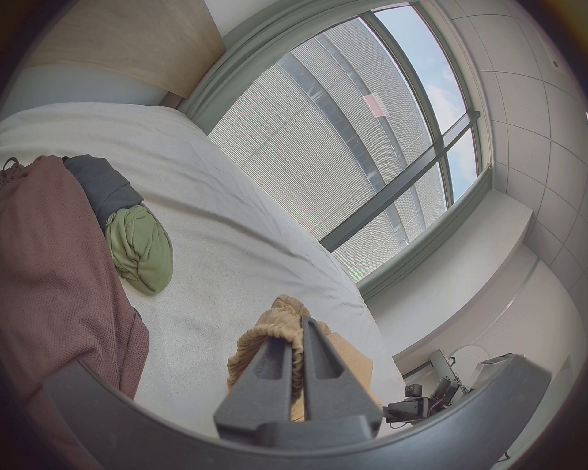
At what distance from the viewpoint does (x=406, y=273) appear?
1.679m

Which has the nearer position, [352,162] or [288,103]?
[288,103]

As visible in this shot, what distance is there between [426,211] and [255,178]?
1.863 meters

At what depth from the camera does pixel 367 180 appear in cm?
129.5

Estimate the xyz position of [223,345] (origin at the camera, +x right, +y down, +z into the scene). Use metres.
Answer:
(-0.107, 0.167, 0.199)

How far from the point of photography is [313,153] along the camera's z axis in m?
1.103

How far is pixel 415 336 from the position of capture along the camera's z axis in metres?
1.308

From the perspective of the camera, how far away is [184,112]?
69.0 cm

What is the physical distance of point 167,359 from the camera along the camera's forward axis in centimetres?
12.8

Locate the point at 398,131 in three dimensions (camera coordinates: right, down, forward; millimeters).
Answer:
(935, -923, 1085)

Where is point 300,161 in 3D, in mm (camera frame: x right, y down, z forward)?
(51, -551, 1120)

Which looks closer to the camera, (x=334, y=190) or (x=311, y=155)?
(x=311, y=155)

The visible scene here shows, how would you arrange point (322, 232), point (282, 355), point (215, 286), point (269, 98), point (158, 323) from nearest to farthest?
point (282, 355) < point (158, 323) < point (215, 286) < point (269, 98) < point (322, 232)

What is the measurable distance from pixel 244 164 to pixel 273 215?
20.32 inches

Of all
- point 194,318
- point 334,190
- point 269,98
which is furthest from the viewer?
point 334,190

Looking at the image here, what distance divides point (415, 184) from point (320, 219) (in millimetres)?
1042

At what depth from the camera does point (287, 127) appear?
0.975 meters

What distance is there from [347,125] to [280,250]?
1092mm

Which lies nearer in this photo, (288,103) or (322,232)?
(288,103)

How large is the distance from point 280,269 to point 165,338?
37.8cm

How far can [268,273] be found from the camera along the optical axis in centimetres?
43.5

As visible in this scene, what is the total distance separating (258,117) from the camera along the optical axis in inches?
35.55

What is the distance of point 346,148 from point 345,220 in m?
0.657
